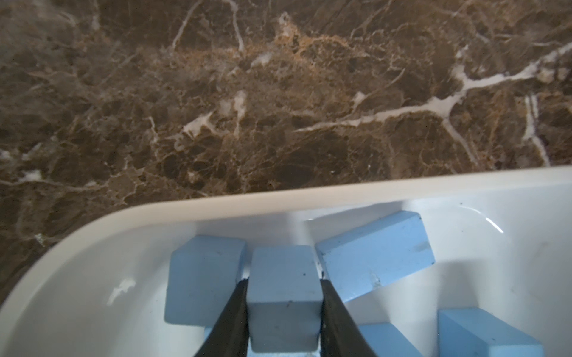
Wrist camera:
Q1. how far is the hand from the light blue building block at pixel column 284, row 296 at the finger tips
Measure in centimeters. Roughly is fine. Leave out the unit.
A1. 2

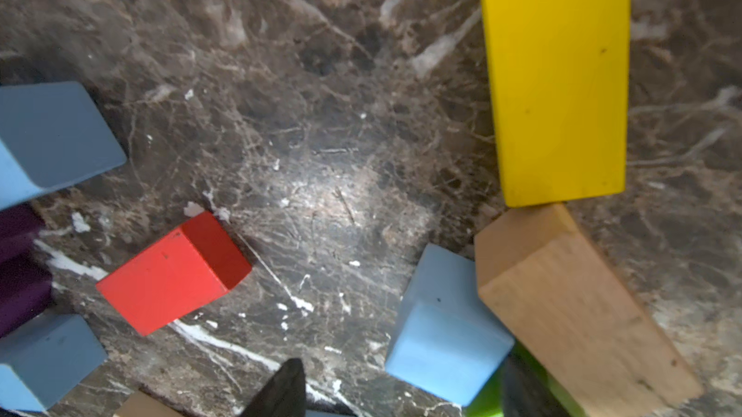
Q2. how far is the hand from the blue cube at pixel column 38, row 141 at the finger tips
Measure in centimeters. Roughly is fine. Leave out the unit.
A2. 13

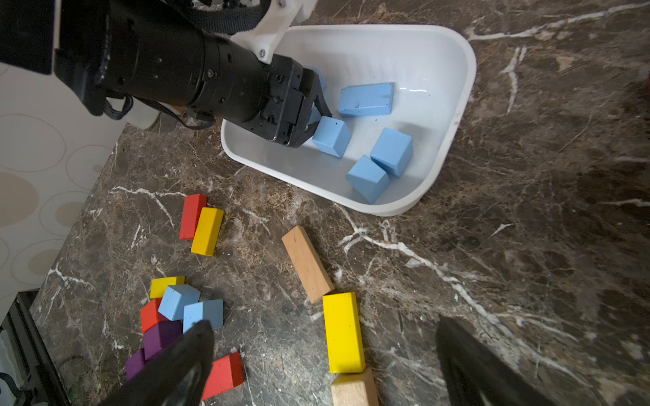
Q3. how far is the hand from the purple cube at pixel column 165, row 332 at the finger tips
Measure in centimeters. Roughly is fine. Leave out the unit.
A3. 29

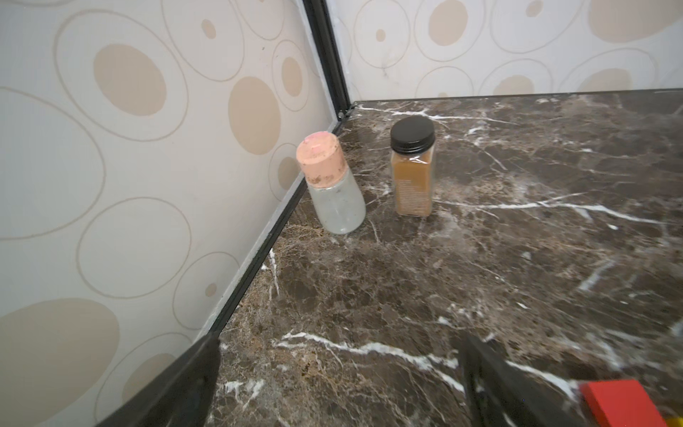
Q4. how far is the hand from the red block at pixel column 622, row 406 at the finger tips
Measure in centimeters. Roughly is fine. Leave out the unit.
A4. 20

